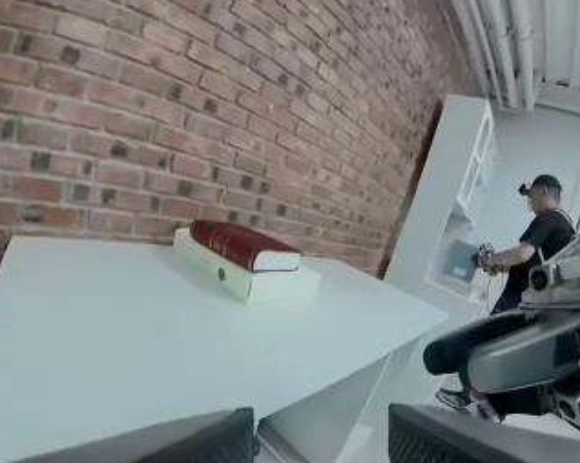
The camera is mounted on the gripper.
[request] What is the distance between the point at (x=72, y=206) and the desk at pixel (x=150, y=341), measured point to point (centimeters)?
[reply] 45.8
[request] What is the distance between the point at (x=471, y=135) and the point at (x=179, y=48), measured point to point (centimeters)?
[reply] 154.2
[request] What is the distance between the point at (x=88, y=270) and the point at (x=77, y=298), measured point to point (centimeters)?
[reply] 11.5
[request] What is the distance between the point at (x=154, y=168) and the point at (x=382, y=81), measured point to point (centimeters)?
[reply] 104.3
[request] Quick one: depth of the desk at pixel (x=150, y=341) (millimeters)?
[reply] 329
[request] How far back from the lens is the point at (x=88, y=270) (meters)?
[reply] 0.466
